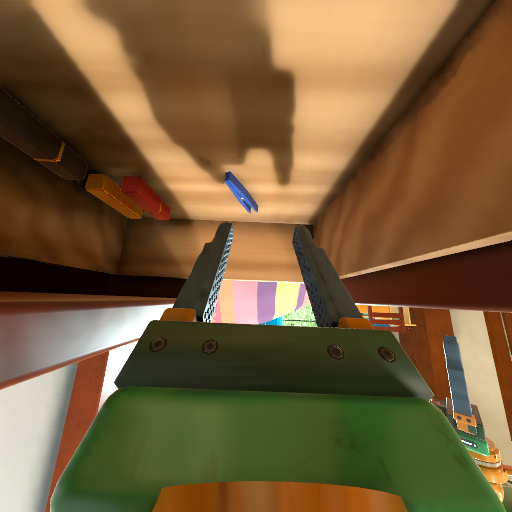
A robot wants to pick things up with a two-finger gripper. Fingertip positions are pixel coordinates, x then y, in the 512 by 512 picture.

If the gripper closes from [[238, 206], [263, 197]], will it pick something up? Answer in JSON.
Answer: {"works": true}

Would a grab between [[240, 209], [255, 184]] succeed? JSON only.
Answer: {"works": false, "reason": "slips"}

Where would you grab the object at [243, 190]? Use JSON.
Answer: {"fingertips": [[229, 195], [257, 190]]}

